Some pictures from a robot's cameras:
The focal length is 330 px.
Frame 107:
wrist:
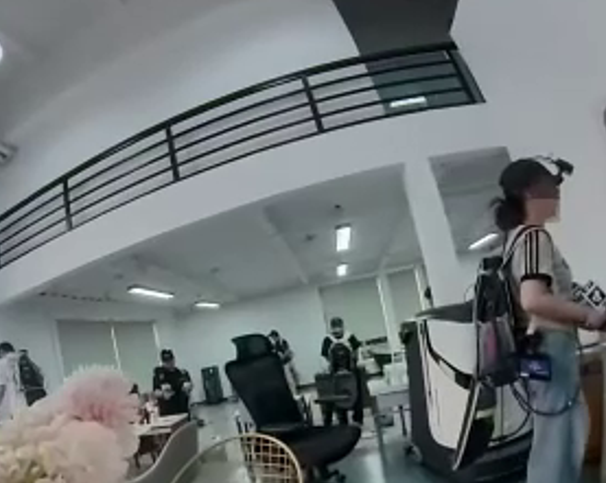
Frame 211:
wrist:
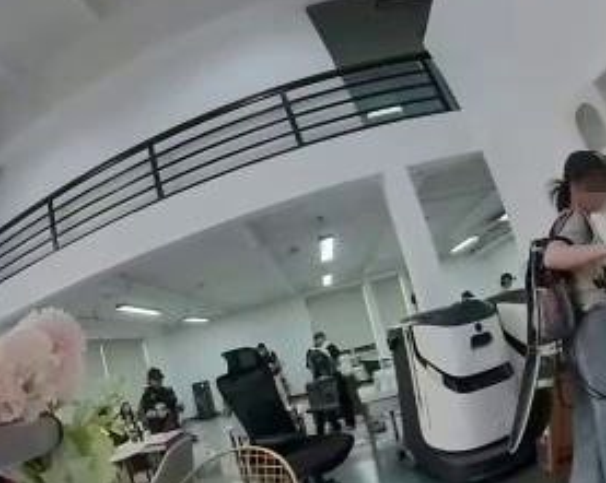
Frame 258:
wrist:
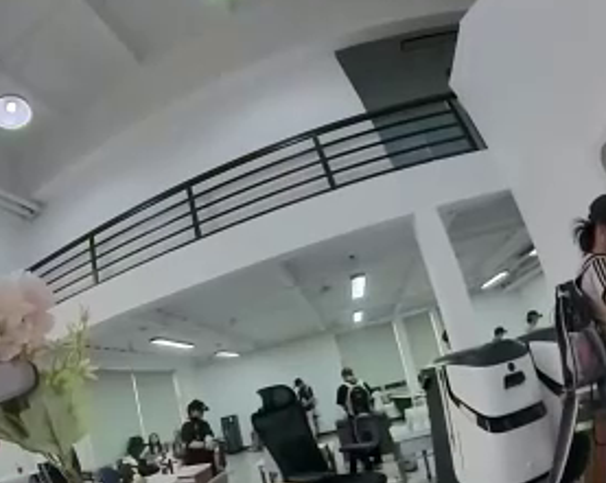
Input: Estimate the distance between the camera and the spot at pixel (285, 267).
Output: 410 centimetres.
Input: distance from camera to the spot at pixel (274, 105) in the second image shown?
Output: 381 centimetres.
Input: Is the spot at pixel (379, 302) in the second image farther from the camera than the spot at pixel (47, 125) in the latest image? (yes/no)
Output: Yes.
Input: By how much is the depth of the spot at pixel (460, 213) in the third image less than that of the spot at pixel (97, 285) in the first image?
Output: 82 centimetres.
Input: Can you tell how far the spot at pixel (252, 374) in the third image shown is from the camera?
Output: 661 centimetres.
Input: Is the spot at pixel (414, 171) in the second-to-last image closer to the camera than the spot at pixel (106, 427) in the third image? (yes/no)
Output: Yes.
